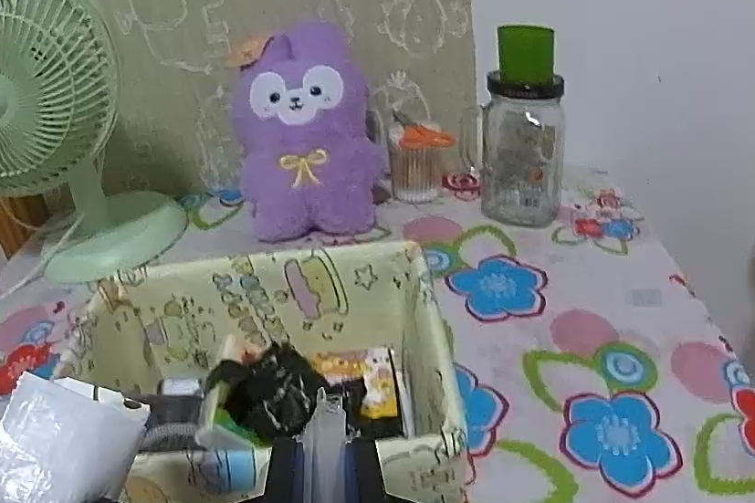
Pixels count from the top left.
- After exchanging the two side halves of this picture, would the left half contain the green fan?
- no
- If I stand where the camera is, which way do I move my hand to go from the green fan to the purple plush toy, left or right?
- right
